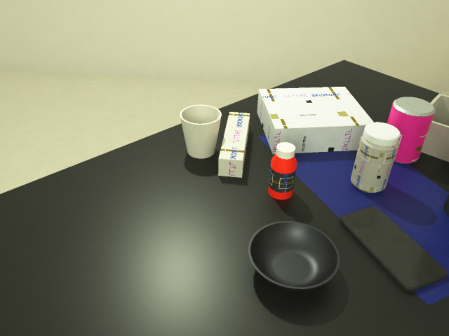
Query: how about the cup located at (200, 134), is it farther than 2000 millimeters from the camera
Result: nope
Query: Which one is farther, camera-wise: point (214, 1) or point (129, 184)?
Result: point (214, 1)
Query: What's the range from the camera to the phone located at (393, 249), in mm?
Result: about 613 millimeters
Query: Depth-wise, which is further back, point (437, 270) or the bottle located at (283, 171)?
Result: the bottle located at (283, 171)
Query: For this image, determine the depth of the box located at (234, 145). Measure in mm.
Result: about 777 millimeters
